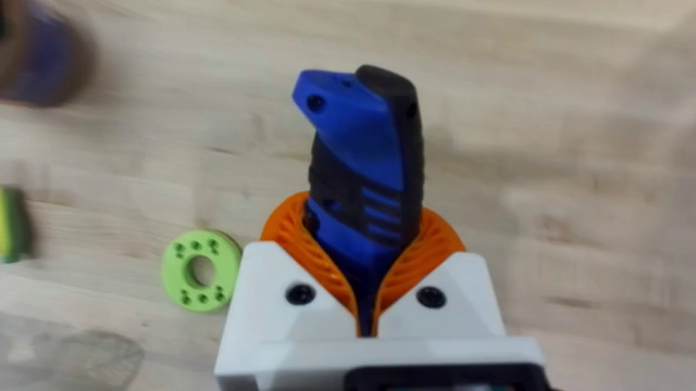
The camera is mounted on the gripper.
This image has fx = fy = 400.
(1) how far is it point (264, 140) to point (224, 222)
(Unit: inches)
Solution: Approximately 4.1 inches.
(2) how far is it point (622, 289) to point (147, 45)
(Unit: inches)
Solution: Approximately 23.6 inches.
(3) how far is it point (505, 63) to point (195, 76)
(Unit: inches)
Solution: Approximately 13.9 inches.
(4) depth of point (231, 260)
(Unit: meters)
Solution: Approximately 0.434 meters.
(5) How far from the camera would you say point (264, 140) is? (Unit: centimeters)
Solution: Approximately 45.6 centimeters.
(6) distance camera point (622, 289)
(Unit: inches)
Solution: Approximately 16.5 inches.
